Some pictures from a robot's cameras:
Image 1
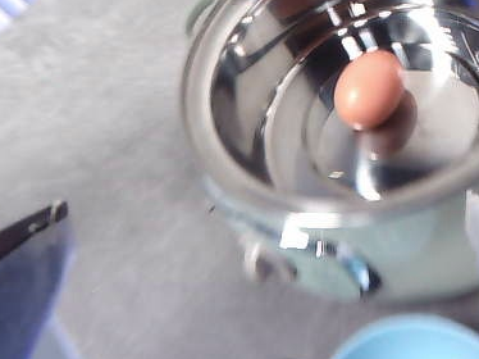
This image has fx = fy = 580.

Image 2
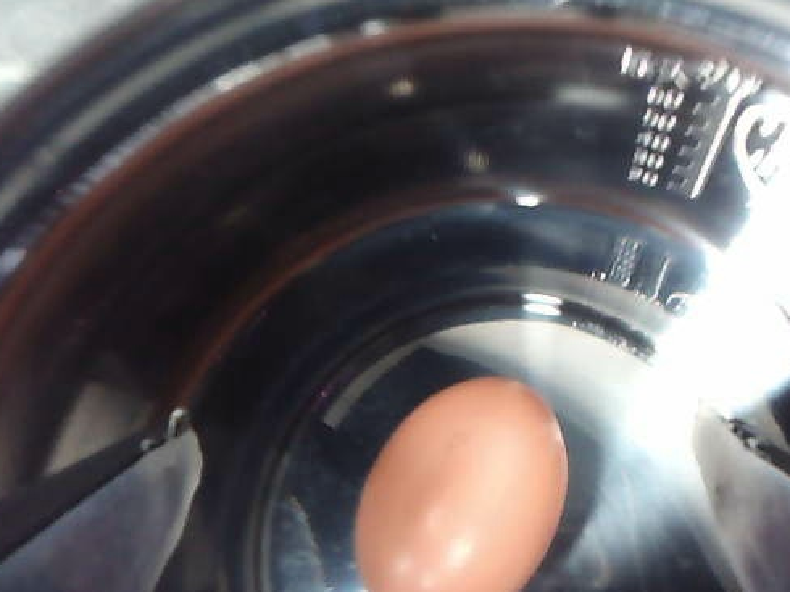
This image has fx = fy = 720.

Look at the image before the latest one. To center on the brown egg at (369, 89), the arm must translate right.
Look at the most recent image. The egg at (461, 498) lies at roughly 14.8 centimeters from the camera.
